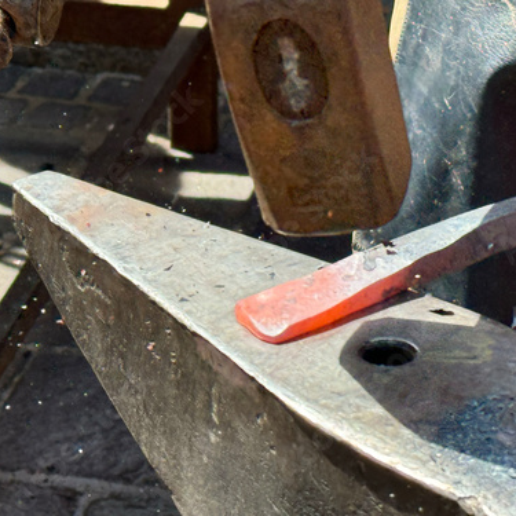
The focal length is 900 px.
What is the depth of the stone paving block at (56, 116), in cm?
376.7
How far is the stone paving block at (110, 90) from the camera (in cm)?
399.4
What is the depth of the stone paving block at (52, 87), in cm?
403.5
